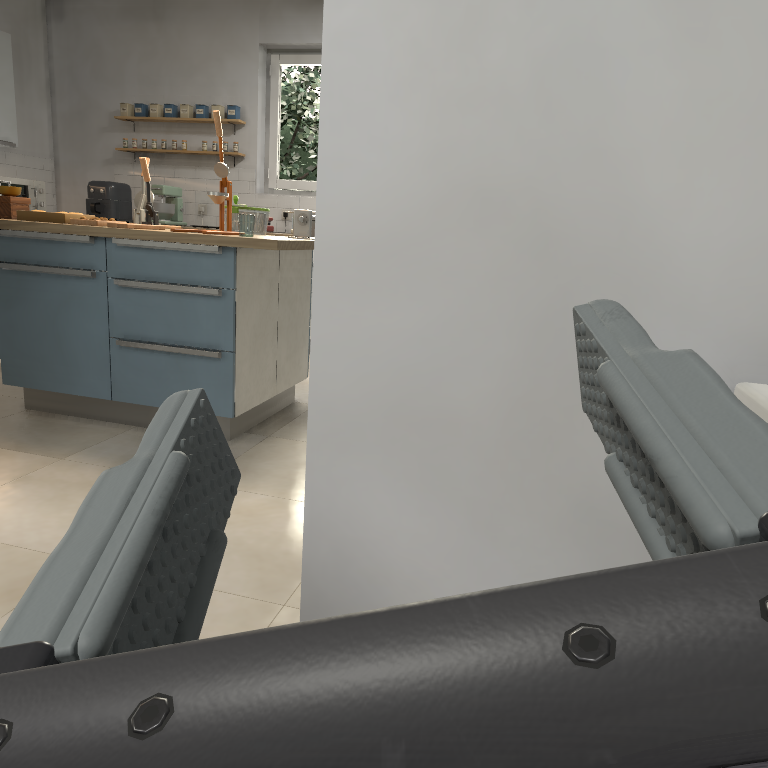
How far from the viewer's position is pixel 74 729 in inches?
2.46

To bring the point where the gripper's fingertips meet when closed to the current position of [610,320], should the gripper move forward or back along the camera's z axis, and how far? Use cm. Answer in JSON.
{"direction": "back", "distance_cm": 2.4}

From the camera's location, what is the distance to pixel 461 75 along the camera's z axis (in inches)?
21.18

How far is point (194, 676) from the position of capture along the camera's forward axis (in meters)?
0.065

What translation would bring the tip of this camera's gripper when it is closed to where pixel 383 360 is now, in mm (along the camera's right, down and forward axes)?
(-3, -26, 457)

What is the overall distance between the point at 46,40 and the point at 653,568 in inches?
265.61

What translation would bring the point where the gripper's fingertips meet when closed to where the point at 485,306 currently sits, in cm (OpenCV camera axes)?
(9.1, -7.5, 42.1)

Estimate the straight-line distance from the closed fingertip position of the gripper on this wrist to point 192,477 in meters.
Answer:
0.051

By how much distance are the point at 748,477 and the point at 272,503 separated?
2171mm

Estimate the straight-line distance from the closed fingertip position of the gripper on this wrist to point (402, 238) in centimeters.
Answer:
45.0

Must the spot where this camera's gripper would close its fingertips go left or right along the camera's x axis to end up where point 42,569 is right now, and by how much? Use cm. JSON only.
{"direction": "left", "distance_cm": 5.9}

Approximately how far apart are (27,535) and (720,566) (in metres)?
2.137

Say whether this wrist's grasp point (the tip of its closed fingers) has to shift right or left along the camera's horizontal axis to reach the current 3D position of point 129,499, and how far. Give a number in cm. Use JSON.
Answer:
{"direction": "left", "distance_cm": 5.0}

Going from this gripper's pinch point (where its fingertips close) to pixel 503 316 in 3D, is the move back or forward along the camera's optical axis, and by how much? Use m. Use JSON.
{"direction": "forward", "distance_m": 0.419}

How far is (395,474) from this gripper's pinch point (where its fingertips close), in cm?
48.8

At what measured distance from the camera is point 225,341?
8.485 feet

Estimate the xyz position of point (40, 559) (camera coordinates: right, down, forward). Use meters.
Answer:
(-0.953, 0.487, 1.724)

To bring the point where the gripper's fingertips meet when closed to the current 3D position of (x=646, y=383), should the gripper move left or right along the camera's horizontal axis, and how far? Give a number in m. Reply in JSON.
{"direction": "right", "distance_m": 0.043}

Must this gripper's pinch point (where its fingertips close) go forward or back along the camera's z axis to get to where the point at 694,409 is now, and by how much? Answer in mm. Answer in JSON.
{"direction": "back", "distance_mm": 55}

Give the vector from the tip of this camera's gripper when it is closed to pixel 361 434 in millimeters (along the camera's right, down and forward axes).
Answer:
(-26, 48, 480)
